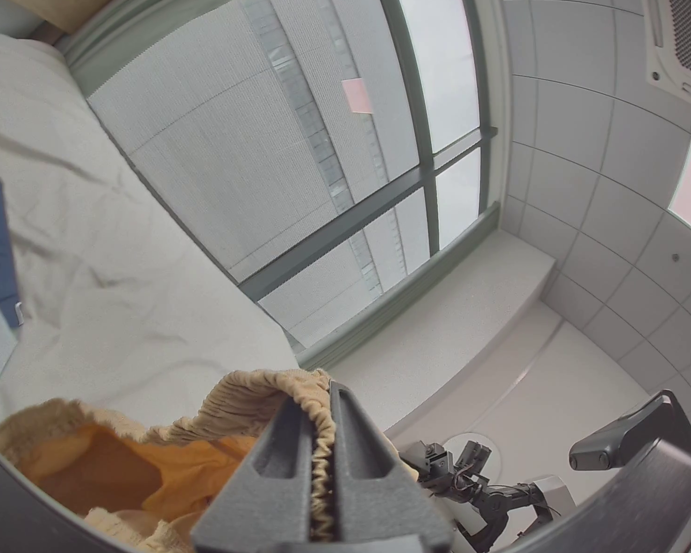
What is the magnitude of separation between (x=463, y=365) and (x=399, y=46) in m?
2.37

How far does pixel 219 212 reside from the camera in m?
1.15

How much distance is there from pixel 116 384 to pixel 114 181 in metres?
0.65

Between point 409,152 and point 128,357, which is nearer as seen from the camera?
point 128,357

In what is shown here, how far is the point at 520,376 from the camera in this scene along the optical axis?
7.483 ft

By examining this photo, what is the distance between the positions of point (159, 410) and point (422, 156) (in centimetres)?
201.3

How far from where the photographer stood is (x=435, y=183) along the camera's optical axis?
1841 mm

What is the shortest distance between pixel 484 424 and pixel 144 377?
288.3 centimetres

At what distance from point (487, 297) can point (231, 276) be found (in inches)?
88.45

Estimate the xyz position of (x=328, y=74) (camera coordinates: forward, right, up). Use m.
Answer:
(1.032, -0.065, 1.072)

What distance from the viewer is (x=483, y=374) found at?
2.43 m

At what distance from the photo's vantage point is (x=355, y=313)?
7.189 feet

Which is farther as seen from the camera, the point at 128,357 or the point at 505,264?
the point at 505,264

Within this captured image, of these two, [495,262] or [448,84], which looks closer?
[448,84]

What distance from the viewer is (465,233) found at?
91.21 inches

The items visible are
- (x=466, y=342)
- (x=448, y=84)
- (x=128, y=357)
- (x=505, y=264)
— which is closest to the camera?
(x=128, y=357)

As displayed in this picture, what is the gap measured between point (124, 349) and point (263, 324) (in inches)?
40.22

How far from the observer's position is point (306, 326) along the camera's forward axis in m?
1.94

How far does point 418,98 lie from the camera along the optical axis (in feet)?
4.46

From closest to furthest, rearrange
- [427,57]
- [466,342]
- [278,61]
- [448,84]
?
[278,61] < [427,57] < [448,84] < [466,342]

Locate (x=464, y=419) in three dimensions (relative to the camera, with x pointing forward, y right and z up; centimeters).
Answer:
(222.0, 125.7, -148.1)

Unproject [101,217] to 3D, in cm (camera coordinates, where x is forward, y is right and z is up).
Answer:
(39.0, -57.8, 13.3)

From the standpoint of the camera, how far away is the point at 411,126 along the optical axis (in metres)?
1.52
